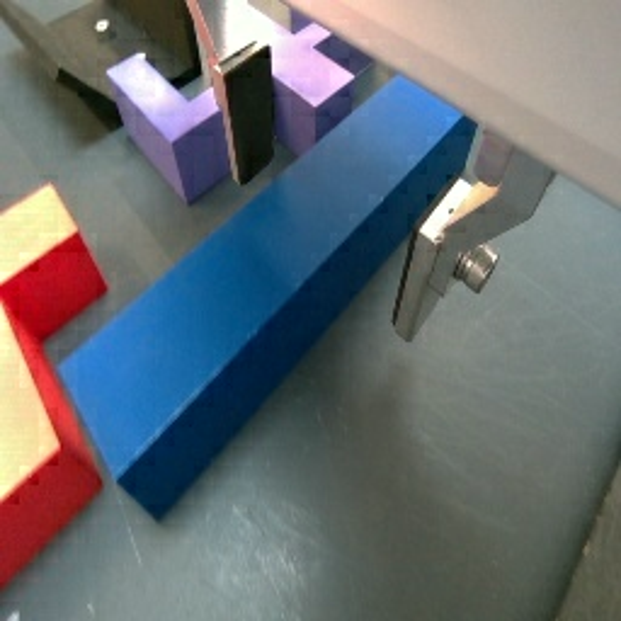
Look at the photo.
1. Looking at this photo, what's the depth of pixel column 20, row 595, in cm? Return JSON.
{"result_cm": 12.2}
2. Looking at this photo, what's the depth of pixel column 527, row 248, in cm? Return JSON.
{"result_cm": 18.3}
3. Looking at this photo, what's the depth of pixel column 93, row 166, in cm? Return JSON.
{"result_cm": 21.7}
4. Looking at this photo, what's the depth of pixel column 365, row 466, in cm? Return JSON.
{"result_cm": 13.9}
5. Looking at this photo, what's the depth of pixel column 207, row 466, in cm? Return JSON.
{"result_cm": 13.9}
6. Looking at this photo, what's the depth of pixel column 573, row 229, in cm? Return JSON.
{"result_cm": 18.9}
